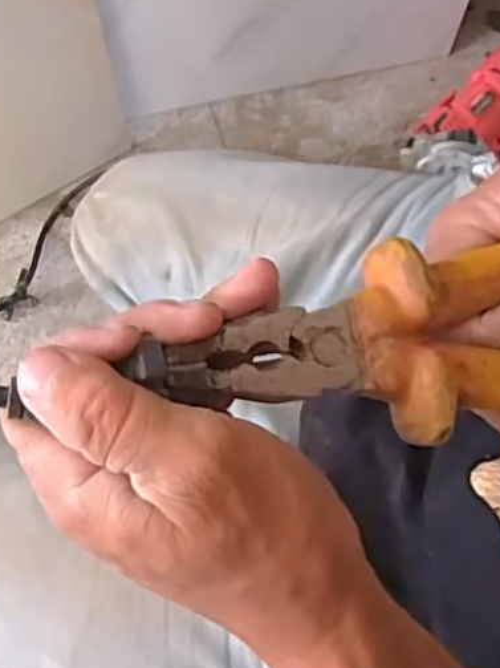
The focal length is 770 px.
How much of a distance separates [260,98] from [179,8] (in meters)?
0.161

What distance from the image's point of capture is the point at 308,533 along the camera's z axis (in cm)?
22.6

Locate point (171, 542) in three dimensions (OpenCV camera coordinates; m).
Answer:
(-0.022, 0.055, 0.218)

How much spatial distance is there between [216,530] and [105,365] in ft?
0.181

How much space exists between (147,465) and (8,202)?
1.914 feet

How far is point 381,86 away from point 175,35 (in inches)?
10.15

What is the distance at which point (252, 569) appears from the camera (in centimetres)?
22.0

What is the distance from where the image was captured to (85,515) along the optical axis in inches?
8.86

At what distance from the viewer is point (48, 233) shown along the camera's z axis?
0.749 metres

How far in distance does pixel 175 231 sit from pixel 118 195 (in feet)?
0.246

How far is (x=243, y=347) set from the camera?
0.828ft

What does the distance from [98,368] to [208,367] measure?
0.128 ft

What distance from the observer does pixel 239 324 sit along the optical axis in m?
0.255

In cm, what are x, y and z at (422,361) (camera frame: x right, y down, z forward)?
(5.5, 0.7, 25.9)

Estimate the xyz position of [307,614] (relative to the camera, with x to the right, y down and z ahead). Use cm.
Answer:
(1.4, 7.5, 22.7)

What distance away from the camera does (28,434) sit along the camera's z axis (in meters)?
0.234

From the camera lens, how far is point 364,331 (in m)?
0.261

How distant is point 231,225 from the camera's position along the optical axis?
558 millimetres
